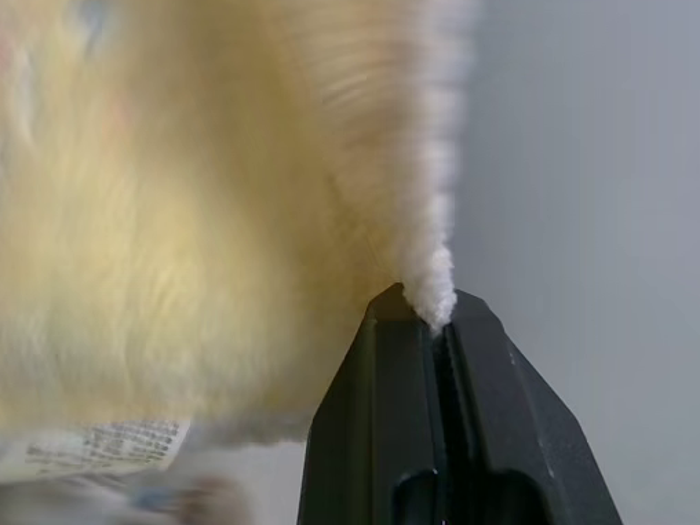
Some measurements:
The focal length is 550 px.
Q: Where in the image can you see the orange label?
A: orange label not visible
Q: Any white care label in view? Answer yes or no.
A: yes
